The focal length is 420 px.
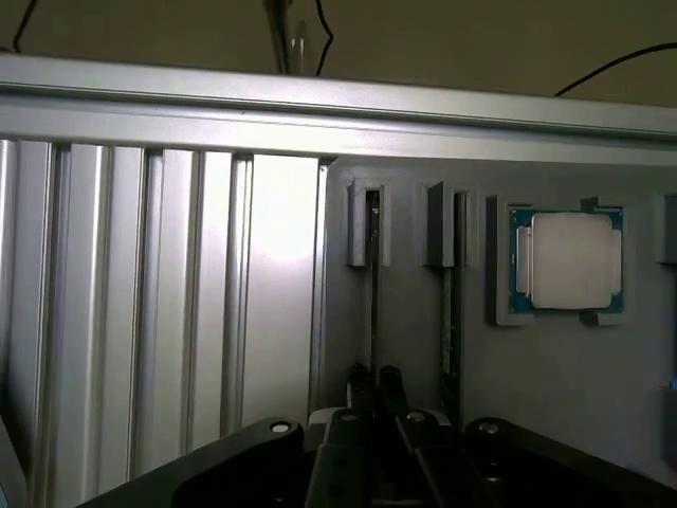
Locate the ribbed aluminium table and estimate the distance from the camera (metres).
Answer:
(158,319), 0.186 metres

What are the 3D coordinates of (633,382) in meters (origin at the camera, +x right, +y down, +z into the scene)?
(0.138, 0.058, 0.193)

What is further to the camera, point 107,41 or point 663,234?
point 107,41

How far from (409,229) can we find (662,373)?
0.139 meters

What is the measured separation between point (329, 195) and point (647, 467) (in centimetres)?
19.5

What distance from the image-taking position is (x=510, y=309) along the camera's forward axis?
0.586 feet

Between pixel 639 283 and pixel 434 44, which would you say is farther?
pixel 434 44

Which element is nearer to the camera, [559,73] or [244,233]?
[244,233]

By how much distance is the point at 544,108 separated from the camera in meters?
0.200

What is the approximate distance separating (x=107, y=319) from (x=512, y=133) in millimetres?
209

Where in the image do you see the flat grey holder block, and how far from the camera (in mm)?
(550, 393), 189 mm

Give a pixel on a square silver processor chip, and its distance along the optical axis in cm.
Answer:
(572,259), 17.7 cm

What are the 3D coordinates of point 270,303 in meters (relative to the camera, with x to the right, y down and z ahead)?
(-0.031, 0.020, 0.189)

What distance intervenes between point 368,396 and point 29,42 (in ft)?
4.189

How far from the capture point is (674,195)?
18.9 centimetres

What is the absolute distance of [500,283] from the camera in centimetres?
17.8

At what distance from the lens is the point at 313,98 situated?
7.52 inches

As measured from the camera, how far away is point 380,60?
106.5cm

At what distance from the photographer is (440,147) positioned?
0.641ft

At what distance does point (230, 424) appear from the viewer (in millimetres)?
190

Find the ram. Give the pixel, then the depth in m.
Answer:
(372, 274), 0.180 m
